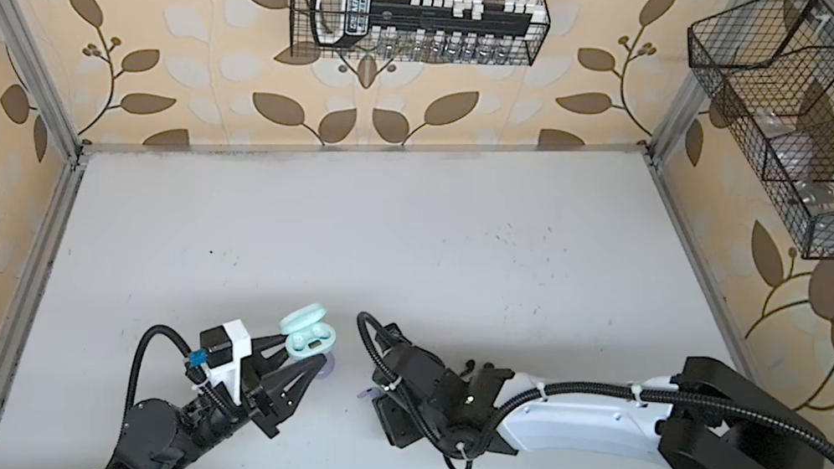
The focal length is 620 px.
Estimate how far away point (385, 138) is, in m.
1.25
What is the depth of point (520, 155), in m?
1.22
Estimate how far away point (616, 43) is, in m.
1.07
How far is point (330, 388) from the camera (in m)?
0.92
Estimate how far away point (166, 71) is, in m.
1.12
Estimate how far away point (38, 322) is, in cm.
100.1
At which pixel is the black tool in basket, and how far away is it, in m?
(346, 8), 0.848 m
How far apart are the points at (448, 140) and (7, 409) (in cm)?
90.1
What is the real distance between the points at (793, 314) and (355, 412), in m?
0.67
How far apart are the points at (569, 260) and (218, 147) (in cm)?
69.8
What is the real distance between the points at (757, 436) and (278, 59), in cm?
87.4
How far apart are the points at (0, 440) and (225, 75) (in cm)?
68.9
